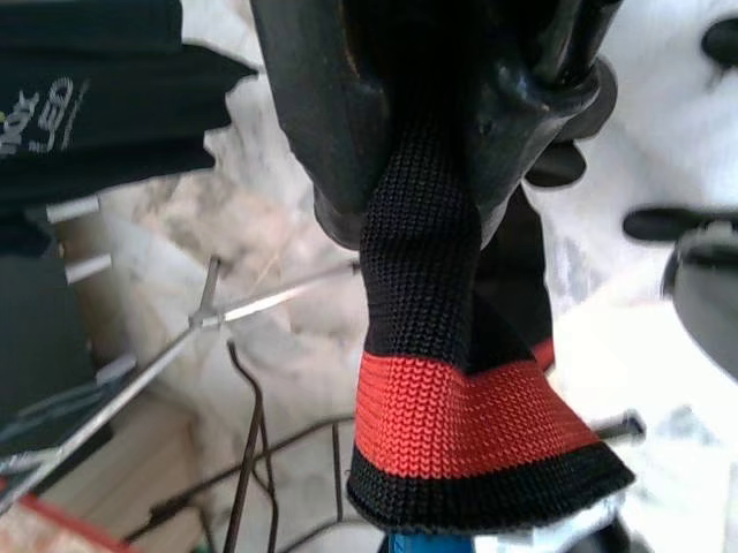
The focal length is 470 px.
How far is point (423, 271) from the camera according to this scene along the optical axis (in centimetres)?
6.0

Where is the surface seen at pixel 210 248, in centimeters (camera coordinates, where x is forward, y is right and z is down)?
(99.6, -33.9, -5.2)

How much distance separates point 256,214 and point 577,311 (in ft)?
2.200

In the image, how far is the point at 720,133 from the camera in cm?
61.9

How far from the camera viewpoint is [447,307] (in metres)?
0.060

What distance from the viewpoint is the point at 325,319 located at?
3.263ft

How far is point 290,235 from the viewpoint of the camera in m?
1.033

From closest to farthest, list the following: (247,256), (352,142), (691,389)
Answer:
(352,142) → (691,389) → (247,256)

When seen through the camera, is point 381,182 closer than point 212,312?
Yes

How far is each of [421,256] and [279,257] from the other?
0.973 meters

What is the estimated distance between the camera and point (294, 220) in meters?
1.048

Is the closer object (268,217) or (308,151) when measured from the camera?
(308,151)

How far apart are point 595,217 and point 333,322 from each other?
1.771 feet

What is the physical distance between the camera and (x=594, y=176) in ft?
2.278

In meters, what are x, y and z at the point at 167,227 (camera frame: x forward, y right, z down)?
(0.987, -0.426, -0.095)

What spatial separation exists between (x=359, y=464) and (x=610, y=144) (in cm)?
72.7

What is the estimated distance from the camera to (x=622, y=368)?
77.0 cm

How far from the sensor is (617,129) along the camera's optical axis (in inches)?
26.04

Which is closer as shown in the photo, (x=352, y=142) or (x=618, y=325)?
(x=352, y=142)

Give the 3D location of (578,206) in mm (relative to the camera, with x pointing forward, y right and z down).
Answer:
(729, 323, -102)

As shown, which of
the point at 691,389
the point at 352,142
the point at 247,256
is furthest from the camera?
the point at 247,256

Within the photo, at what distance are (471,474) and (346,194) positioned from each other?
0.134 feet

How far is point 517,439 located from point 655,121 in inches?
28.49
